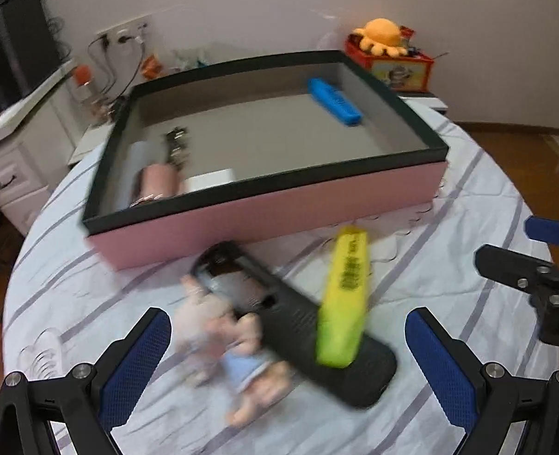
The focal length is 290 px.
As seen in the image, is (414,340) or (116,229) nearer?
(414,340)

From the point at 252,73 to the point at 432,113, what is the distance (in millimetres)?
241

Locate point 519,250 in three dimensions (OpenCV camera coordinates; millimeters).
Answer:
(211, 20, 183)

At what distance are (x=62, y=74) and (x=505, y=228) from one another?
1295 mm

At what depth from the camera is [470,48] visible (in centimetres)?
102.6

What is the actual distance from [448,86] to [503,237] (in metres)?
1.477

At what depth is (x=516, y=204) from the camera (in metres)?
0.216

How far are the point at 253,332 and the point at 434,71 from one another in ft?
5.074

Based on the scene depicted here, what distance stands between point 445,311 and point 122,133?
1.088 ft

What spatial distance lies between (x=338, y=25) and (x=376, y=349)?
111.1 centimetres

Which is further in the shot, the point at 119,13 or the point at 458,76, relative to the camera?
the point at 458,76

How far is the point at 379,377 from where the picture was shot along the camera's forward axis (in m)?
0.138

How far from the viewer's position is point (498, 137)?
145.3 centimetres

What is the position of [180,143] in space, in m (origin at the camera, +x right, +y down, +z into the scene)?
(-0.104, -0.088, 0.276)

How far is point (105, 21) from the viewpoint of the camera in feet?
2.409

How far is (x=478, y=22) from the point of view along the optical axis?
90.0 centimetres

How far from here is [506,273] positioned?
4.21 inches

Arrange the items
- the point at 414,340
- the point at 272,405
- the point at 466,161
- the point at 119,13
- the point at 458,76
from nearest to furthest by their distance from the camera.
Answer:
the point at 414,340, the point at 272,405, the point at 466,161, the point at 119,13, the point at 458,76

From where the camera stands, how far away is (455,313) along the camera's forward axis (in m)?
0.162

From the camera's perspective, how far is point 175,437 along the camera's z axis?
12.7 cm

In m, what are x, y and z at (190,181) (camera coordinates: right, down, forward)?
(-0.072, -0.037, 0.220)

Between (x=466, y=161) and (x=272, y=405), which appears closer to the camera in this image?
(x=272, y=405)

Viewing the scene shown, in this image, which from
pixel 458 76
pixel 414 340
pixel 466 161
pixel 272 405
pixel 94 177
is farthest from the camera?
pixel 458 76
